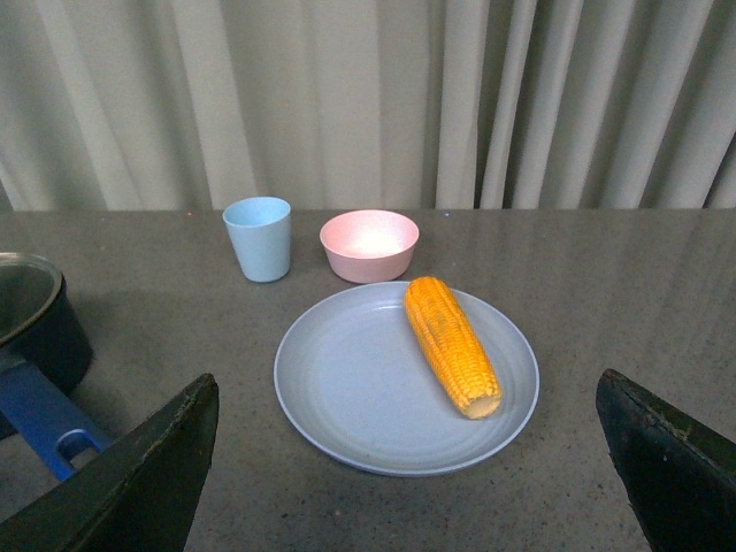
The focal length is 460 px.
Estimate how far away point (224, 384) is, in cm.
41.6
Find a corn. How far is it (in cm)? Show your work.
Position in the image: (451, 343)
Endpoints: (427, 360), (476, 334)
Span in pixels = sqrt((476 - 427)**2 + (360 - 334)**2) = 55 px
Actual span ~ 4.9 cm
Distance = focal length * actual span / span in pixels = 460 * 4.9 / 55 = 41.0 cm
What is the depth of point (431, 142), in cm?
68.6
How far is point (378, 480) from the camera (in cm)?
33.4
